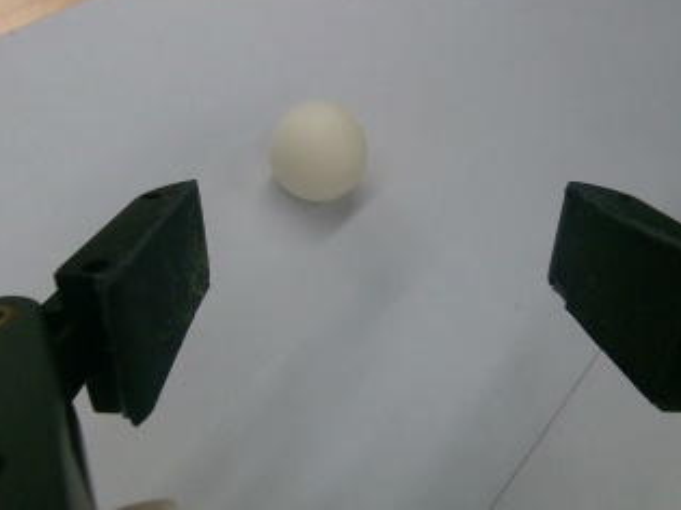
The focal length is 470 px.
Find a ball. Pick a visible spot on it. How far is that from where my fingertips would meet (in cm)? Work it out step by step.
Where the fingertips would meet: at (370, 230), depth ≈ 10.8 cm
Ball: at (318, 150), depth ≈ 17.5 cm
Ahead = object depth - fingertip depth = 17.5 - 10.8 = 6.7 cm
Right of the fingertips ≈ -1.6 cm
Down from the fingertips ≈ -3.3 cm
Straight-line distance = sqrt(ahead^2 + right^2 + down^2) = sqrt(6.7^2 + (-1.6)^2 + (-3.3)^2) = 7.6 cm
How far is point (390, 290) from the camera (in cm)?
18.8
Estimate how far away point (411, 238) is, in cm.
20.1
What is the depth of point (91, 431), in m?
0.152
